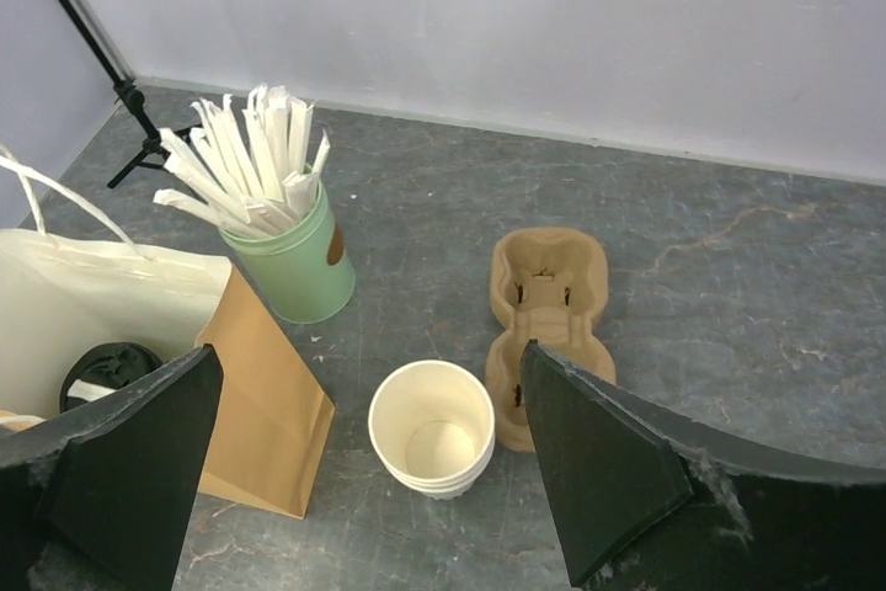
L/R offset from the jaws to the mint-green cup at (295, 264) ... Left by 0.074m.
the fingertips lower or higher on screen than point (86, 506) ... Higher.
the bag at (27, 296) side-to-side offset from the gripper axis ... Left by 0.267m.
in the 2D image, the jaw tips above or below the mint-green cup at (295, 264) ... Below.
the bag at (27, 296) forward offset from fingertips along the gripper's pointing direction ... 0.177m.
